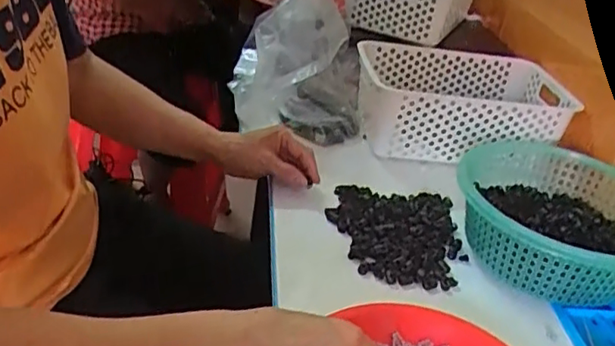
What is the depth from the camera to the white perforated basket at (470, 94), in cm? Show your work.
Edges: (359, 85), (582, 110)
True span across the view ≈ 33.8 cm
Apparent span = √((582 − 359)² + (110 − 85)²) = 224 px
Focal length ≈ 600 px
Distance = focal length × true span / apparent span = 600 × 33.8 / 224 = 90.5 cm
